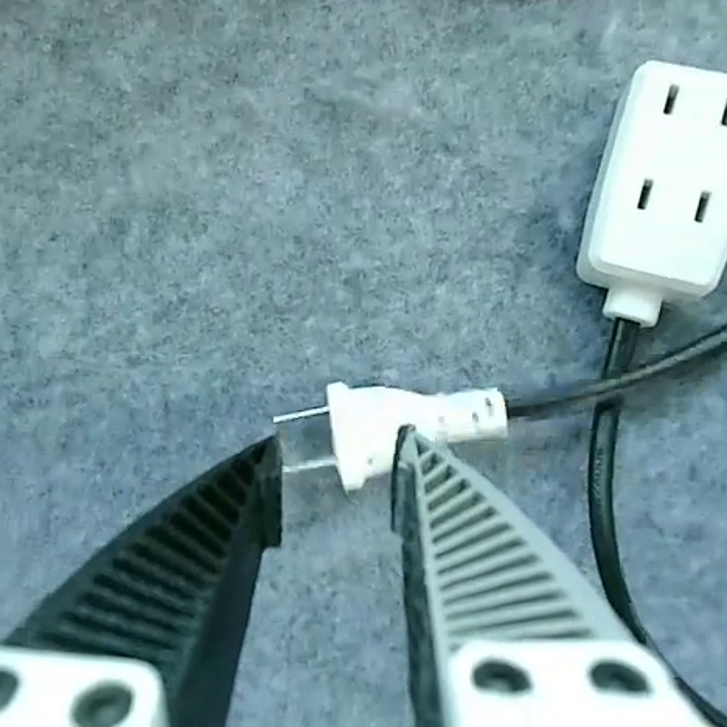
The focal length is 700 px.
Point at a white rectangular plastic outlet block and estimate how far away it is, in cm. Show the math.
Location: (674, 176)
Endpoints: (636, 323), (703, 70)
Size in pixels = √((703 − 636)² + (323 − 70)²) = 262 px
Actual size ≈ 5.7 cm
Distance = focal length × actual size ÷ size in pixels = 700 × 5.7 ÷ 262 = 15.2 cm
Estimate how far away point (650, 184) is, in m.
0.15
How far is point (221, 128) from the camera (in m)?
0.19
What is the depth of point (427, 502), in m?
0.11
